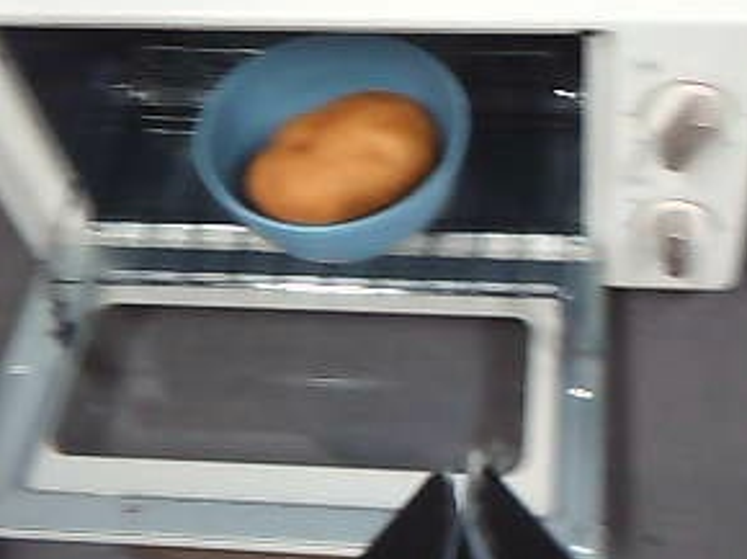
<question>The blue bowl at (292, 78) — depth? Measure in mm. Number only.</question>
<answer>546</answer>
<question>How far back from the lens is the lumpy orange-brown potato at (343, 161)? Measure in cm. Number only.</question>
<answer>50.9</answer>
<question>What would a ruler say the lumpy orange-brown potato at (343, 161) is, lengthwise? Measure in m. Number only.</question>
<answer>0.089</answer>
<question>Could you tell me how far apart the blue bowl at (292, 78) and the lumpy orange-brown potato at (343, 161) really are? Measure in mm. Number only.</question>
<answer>63</answer>
